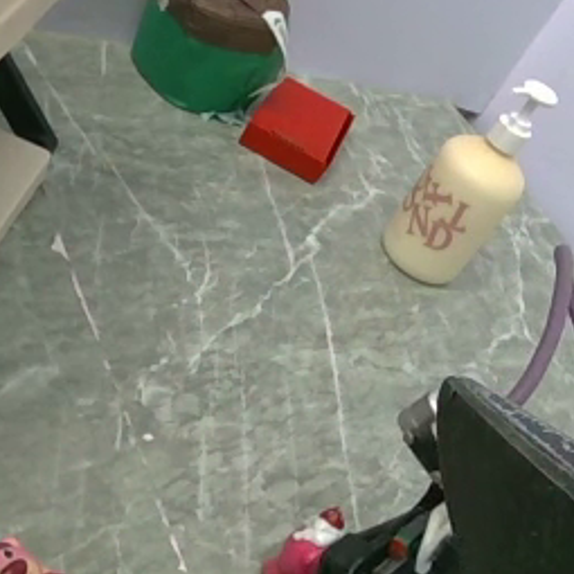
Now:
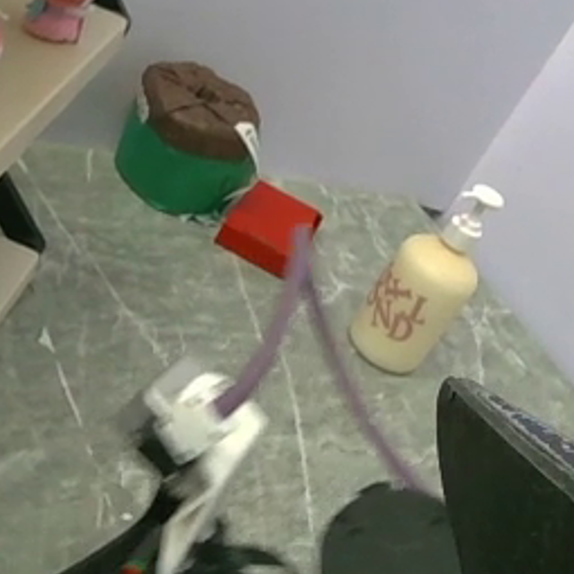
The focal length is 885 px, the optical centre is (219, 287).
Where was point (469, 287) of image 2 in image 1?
[514, 192]
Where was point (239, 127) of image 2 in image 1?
[267, 15]
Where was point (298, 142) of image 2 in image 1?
[327, 36]
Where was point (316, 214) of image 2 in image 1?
[347, 115]
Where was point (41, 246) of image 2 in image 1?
[53, 145]
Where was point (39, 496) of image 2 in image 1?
[54, 415]
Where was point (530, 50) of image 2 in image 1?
out of view
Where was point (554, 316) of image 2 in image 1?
out of view
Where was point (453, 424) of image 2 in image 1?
on the gripper
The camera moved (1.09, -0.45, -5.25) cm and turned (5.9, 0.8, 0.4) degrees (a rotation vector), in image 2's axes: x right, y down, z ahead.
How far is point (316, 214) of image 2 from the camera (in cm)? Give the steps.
Same point in image 1: (347, 115)
Lens distortion: small
Without the rotation = (347, 115) rotated by (-5.9, -0.8, -0.4) degrees = (332, 207)
Parallax in x = 332 - 316 = 16 px
Pixels from centre = 332 - 219 = 113 px
Depth = (focal length · move right - pixels from centre · move ahead) / parallax = (885 · 1.09 - 113 · (-5.25)) / 16 = (964.65 - (-593.25)) / 16 = 1557.9 / 16 = 97.4 cm
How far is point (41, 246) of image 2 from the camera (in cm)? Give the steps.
Same point in image 1: (53, 145)
Lens distortion: small
Without the rotation = (53, 145) rotated by (-5.9, -0.8, -0.4) degrees = (41, 238)
Parallax in y = 238 - 246 = -8 px, too small to triangulate
Estimated depth ≈ 72.5 cm
